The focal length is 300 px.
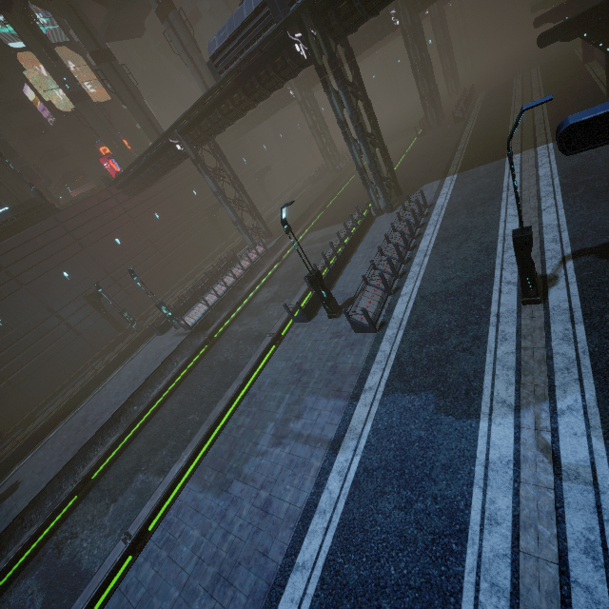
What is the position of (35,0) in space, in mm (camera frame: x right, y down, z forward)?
(-26967, -30499, 30547)

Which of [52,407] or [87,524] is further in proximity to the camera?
[52,407]

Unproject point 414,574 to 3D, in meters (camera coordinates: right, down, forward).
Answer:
(2.18, 5.35, 6.04)

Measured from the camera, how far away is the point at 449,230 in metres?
15.5

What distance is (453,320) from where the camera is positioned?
10.7 meters

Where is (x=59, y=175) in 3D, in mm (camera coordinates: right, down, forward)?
(-32590, -17149, 40500)

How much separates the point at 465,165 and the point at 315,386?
63.8 feet

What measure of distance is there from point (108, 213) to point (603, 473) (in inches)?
1541

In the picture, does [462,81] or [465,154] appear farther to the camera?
[462,81]

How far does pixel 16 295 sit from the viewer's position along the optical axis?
2611cm

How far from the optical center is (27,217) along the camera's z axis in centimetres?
2753

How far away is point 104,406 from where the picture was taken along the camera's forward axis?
1938 cm

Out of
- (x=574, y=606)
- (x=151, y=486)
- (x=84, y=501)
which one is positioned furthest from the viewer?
(x=84, y=501)

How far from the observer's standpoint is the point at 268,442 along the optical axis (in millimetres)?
10500

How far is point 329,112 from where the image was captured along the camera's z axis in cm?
6744

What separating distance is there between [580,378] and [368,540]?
6291 mm

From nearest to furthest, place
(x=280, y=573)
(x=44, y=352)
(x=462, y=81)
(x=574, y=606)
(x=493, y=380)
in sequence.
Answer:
1. (x=574, y=606)
2. (x=280, y=573)
3. (x=493, y=380)
4. (x=44, y=352)
5. (x=462, y=81)

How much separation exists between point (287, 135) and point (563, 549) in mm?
62066

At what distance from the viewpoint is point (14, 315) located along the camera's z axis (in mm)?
25906

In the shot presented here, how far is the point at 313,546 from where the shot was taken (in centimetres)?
730

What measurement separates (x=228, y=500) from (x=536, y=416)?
882 cm

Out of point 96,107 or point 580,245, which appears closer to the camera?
point 580,245

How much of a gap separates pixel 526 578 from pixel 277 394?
8.58 m
